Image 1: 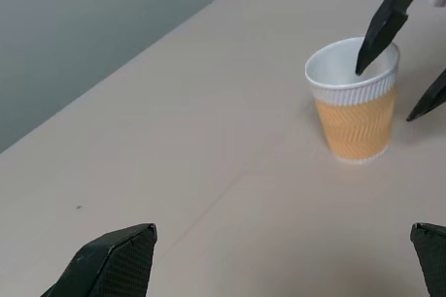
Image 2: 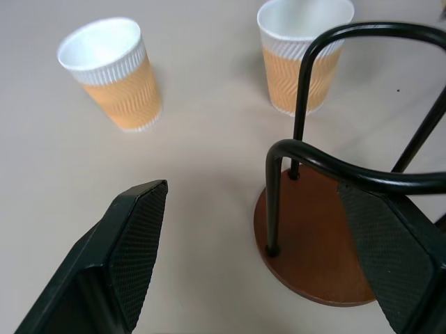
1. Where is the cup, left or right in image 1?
Right
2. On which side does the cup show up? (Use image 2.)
Left
